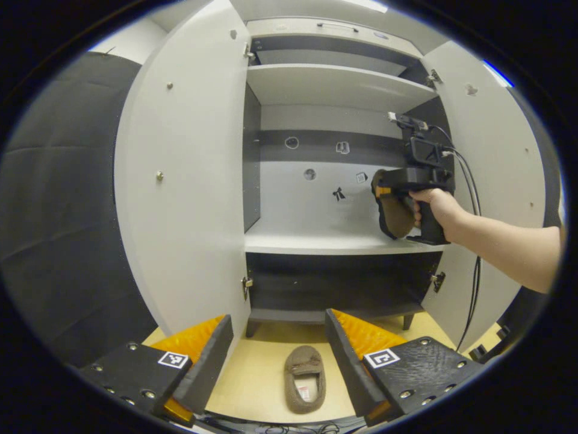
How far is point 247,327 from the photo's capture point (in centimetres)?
43.6

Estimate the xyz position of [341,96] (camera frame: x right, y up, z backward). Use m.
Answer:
(0.150, 0.371, -0.415)

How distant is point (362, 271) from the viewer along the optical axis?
58.7 centimetres

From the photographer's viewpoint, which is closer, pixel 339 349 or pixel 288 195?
pixel 339 349

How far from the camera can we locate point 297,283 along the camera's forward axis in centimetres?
54.0

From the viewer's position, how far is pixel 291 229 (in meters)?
0.45

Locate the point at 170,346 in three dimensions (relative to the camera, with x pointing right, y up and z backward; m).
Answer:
(-0.070, -0.091, -0.074)

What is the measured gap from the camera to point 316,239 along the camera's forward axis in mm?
383

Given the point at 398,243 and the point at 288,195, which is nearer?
the point at 398,243

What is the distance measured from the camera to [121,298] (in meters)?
0.57

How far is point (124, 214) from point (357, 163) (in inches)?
21.23

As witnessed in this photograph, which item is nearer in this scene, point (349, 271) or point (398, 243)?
point (398, 243)

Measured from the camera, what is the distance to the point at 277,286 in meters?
0.52

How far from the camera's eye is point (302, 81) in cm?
35.0

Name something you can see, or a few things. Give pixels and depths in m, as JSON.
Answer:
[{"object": "brown fuzzy shoe", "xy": [396, 217], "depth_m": 0.334}, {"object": "shoe cabinet", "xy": [333, 90], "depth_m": 0.387}]

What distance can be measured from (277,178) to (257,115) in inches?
8.19

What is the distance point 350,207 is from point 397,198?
8.75 inches

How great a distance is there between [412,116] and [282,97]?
0.39 m
